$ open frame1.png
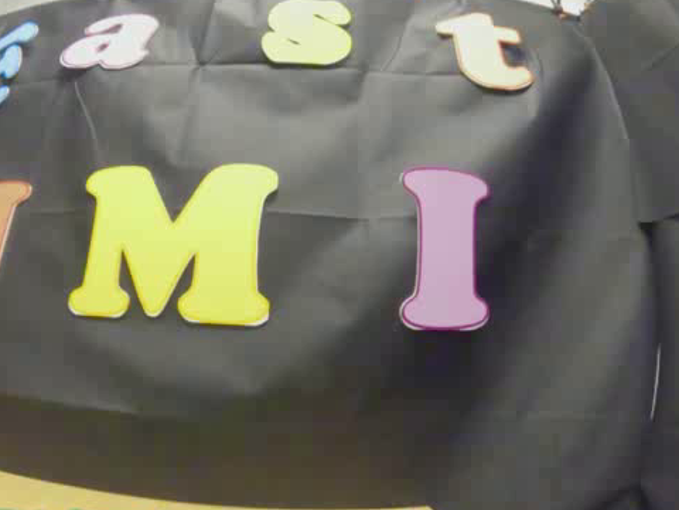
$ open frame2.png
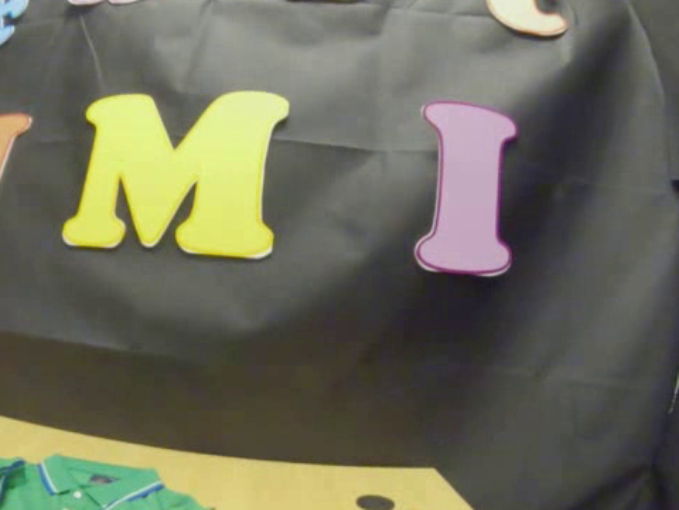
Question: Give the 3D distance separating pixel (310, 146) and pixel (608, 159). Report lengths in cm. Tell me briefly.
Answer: As the crow flies, pixel (310, 146) to pixel (608, 159) is 50.6 cm.

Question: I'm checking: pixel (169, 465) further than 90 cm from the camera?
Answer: no

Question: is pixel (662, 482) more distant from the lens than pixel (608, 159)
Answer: no

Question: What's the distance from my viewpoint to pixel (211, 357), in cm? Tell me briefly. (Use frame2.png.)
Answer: Pixel (211, 357) sits 62.4 cm from the camera.

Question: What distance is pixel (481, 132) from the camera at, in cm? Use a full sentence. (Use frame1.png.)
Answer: The distance between the camera and pixel (481, 132) comes out to 81.4 cm.

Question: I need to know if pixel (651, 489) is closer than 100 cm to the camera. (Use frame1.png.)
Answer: yes

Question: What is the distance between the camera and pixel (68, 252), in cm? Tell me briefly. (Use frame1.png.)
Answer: The range from the camera to pixel (68, 252) is 70.7 cm.

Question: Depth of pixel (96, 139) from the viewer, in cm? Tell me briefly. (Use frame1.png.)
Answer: The distance between the lens and pixel (96, 139) is 79.9 cm.

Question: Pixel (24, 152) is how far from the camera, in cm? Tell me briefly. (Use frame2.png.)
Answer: The camera sees pixel (24, 152) at a depth of 67.4 cm.

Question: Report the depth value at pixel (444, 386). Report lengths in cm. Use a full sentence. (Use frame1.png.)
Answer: Seen from the camera, pixel (444, 386) lies at a depth of 69.6 cm.

